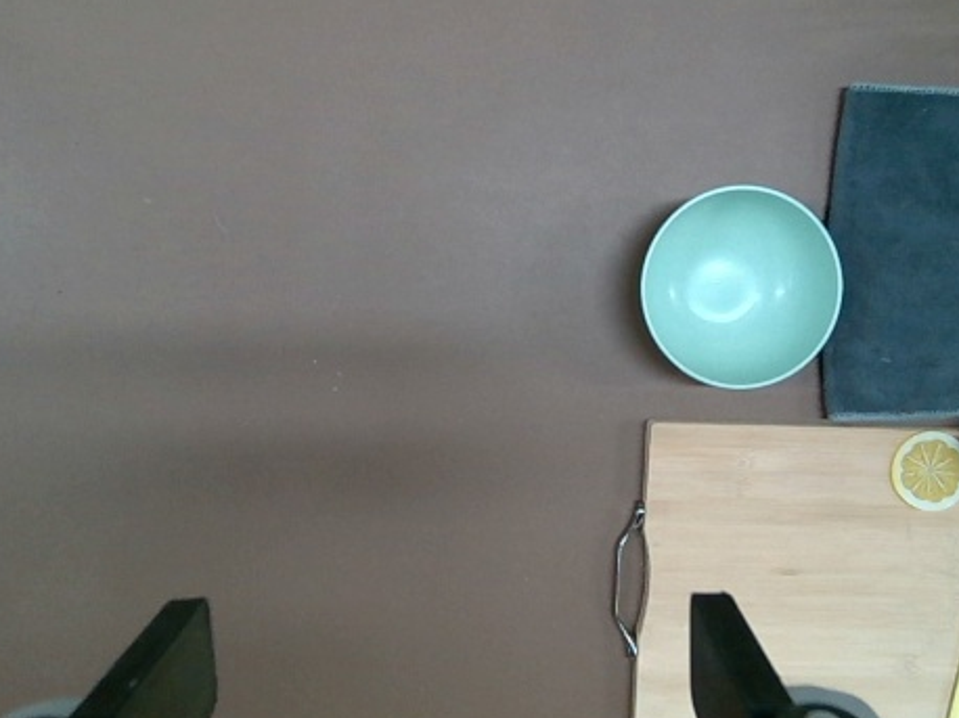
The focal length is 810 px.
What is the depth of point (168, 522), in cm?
58.3
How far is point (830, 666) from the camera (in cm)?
58.4
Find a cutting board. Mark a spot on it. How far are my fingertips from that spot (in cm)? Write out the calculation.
Where the fingertips would meet: pixel (453, 608), depth ≈ 16.4 cm
Cutting board: pixel (784, 518), depth ≈ 57.9 cm
Forward = object depth - fingertip depth = 57.9 - 16.4 = 41.5 cm
Right of the fingertips ≈ 20.9 cm
Down from the fingertips ≈ 8.7 cm
Straight-line distance = √(forward² + right² + down²) = √(41.5² + 20.9² + 8.7²) = 47.3 cm
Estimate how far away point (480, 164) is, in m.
0.57
